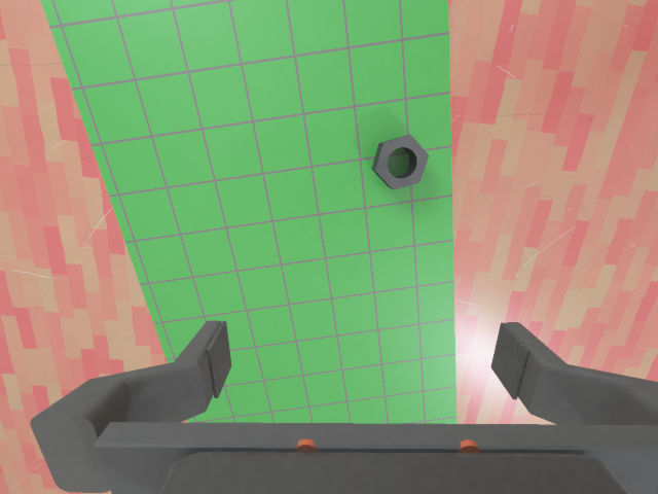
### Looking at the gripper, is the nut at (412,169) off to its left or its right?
right

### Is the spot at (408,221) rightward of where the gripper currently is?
yes

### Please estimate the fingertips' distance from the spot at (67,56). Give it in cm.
around 25.4 cm

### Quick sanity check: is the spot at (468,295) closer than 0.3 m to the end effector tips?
yes

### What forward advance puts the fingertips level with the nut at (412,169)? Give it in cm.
around 12.6 cm

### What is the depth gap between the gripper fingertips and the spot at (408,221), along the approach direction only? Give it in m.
around 0.136 m

